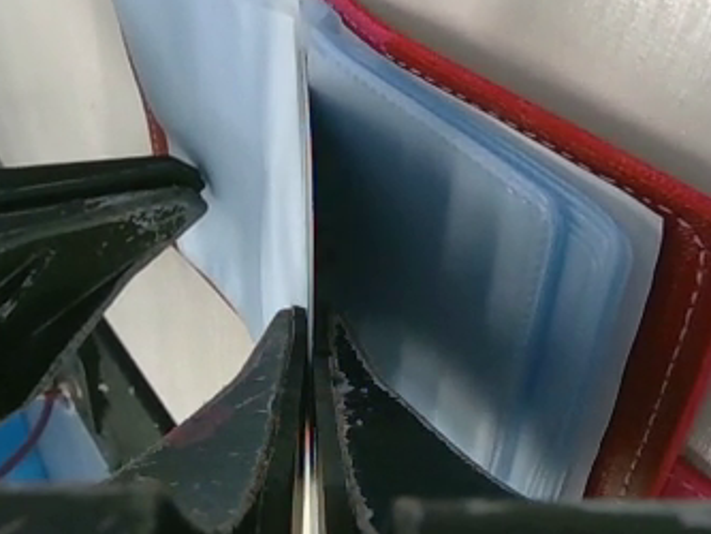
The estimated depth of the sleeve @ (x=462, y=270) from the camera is 12.6 centimeters.
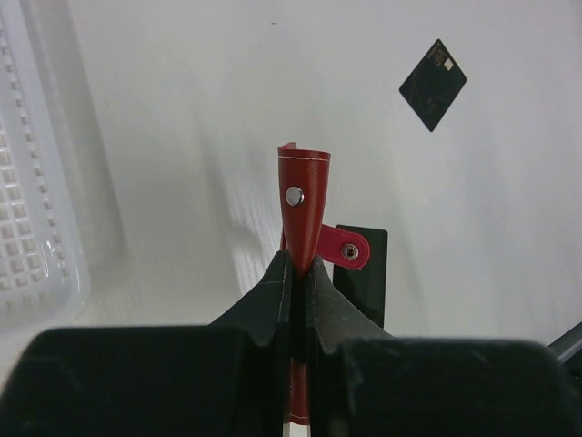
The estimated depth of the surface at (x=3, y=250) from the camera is 18.6 centimeters.
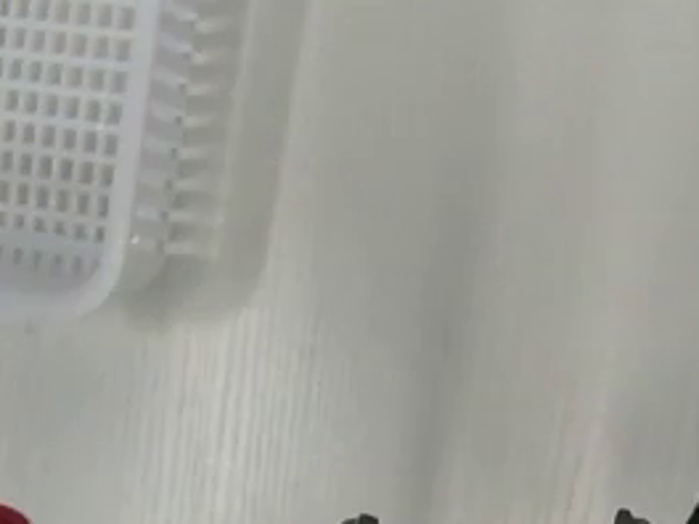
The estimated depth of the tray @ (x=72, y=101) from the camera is 34.8 centimeters.
